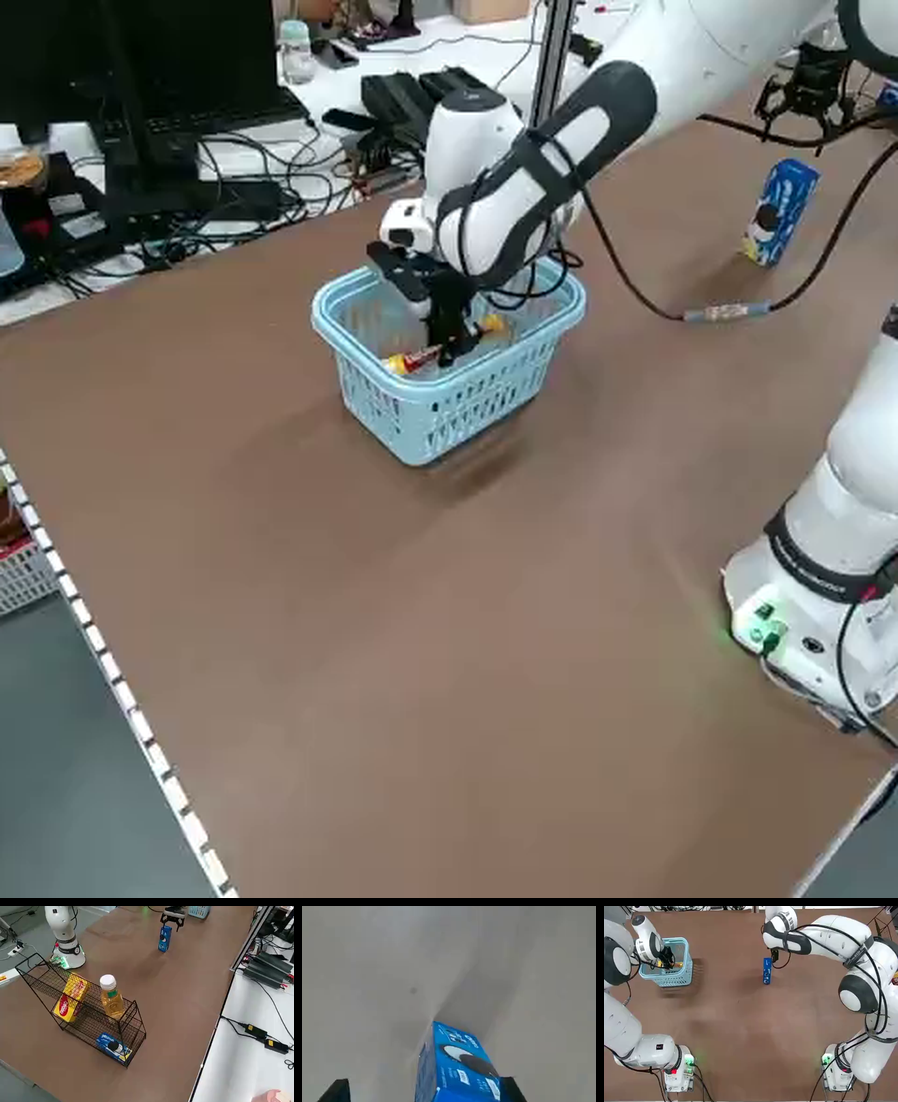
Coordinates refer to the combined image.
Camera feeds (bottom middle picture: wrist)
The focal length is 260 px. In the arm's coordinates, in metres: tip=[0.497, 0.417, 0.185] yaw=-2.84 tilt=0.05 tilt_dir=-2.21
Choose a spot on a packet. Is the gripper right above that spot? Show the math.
Packet: pixel (459, 1091)
Spot straight below the gripper: (428, 1021)
Error right in the image ≈ 0.021 m
Error up in the image ≈ -0.011 m
Image right, in the arm's axes = (cos(yaw), sin(yaw)) = (cos(-2.84), sin(-2.84)) = (-0.955, -0.297)
Image up, in the arm's axes = (-sin(yaw), cos(yaw)) = (0.297, -0.955)
Move = error right × image right + error up × image up = 0.021 × (-0.955, -0.297) + (-0.011) × (0.297, -0.955) = (-0.023, 0.004) m
Target = tip + move = (0.497, 0.417) + (-0.023, 0.004) = (0.474, 0.421) m
Distance to move = √((-0.023)² + 0.004²) = 0.023 m
Lined up (within 0.02 m)? 0.023 ≥ 0.02, so no
